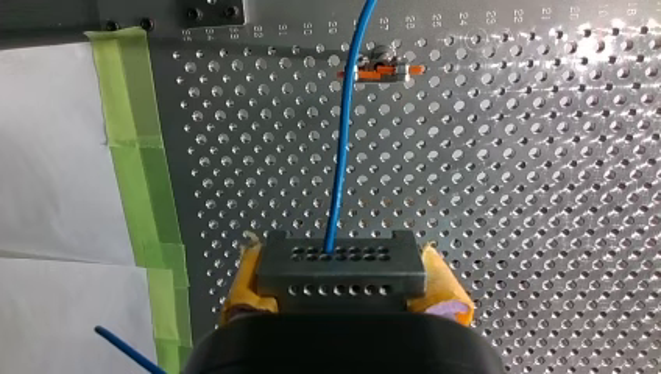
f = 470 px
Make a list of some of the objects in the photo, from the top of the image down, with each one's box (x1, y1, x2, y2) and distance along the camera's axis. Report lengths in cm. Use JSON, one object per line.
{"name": "green tape", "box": [86, 28, 192, 372], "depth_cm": 39.5}
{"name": "white paper sheet", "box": [0, 44, 134, 265], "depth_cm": 44.6}
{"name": "orange connector clip", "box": [337, 65, 424, 81], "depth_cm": 22.2}
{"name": "white paper sheet", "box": [0, 259, 156, 374], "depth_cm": 49.8}

